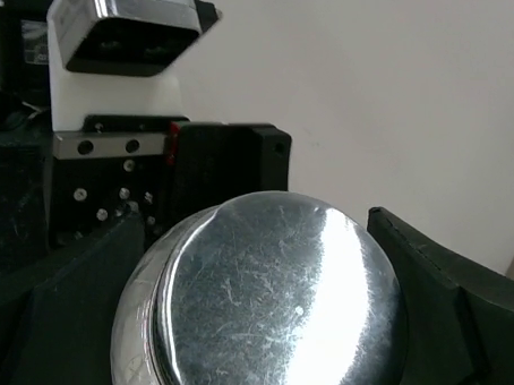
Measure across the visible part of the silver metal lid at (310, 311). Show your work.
True size: about 5.7 cm
Opposite edges: (153, 311), (402, 311)
Size in pixels = 402 - 153 = 249 px
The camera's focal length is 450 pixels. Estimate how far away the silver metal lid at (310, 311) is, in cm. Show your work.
Depth = focal length * true size / size in pixels = 450 * 5.7 / 249 = 10.3 cm
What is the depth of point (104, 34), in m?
0.158
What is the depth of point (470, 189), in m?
0.808
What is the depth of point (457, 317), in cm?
7.7
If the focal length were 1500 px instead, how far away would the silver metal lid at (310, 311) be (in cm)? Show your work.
Depth = focal length * true size / size in pixels = 1500 * 5.7 / 249 = 34.3 cm
